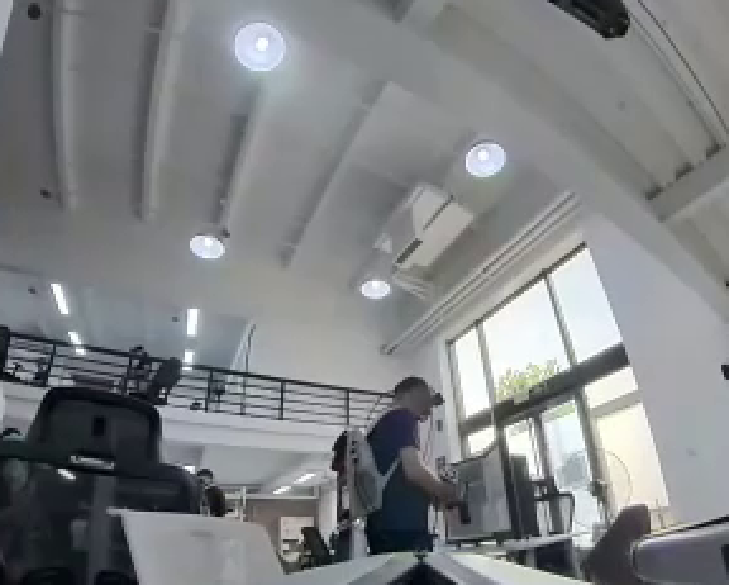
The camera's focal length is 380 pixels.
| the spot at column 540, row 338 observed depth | 5.4 m. |
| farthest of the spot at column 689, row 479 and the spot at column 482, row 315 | The spot at column 482, row 315. |
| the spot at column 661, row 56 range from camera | 1.4 m. |
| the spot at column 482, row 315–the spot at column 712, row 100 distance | 5.3 m. |
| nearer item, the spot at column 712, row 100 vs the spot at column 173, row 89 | The spot at column 712, row 100. |
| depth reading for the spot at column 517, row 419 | 5.3 m. |
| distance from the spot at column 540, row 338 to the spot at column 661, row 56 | 4.5 m. |
